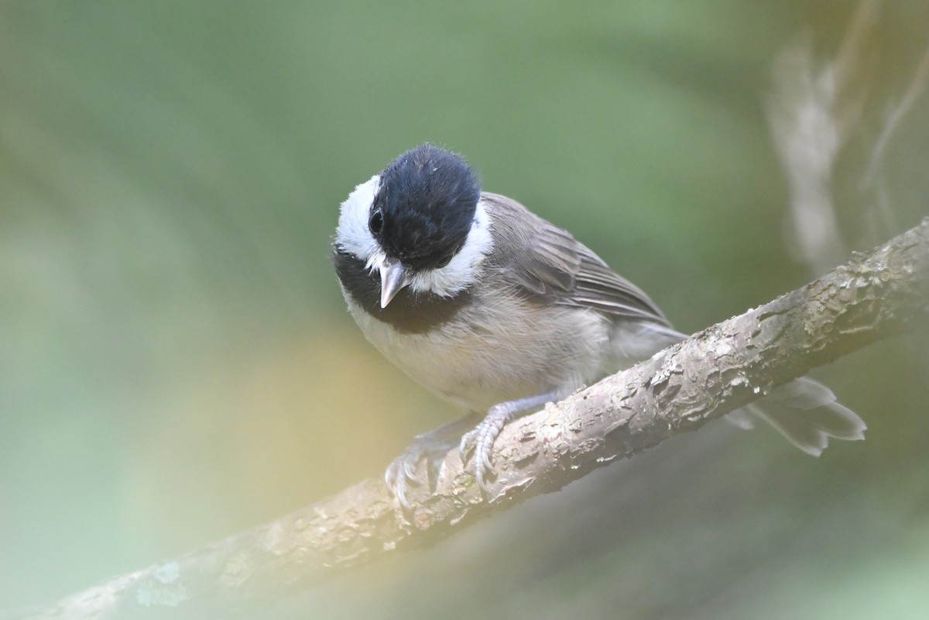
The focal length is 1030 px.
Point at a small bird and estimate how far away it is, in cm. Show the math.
Position in the image: (507, 308)
Endpoints: (336, 237), (860, 438)
Apparent span = √((860 - 336)² + (438 - 237)²) = 561 px
True span ≈ 10.3 cm
Depth = focal length · true span / apparent span = 1030 · 10.3 / 561 = 18.9 cm
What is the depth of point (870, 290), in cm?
12.8
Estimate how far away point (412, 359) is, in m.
0.188
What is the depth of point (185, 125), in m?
0.152
